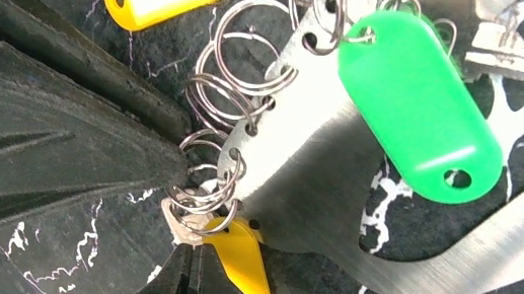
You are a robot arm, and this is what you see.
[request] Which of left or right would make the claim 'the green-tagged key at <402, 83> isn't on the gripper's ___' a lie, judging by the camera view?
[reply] Right.
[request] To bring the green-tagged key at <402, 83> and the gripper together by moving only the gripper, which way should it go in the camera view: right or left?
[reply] Right.
